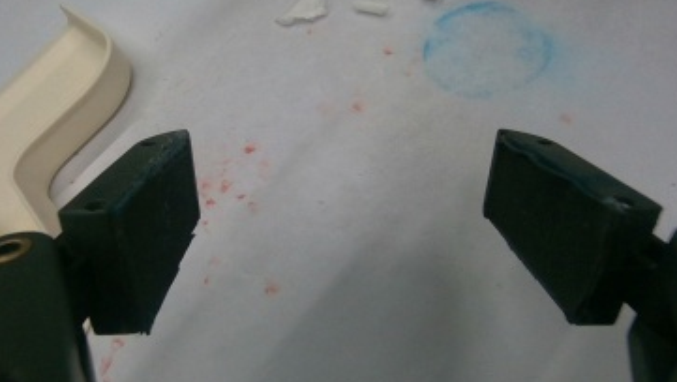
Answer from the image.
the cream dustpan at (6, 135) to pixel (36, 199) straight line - 78 millimetres.
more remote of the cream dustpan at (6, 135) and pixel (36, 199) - The cream dustpan at (6, 135).
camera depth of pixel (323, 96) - 166 millimetres.
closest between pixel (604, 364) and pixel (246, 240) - Pixel (604, 364).
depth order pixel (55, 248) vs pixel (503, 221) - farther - Pixel (503, 221).
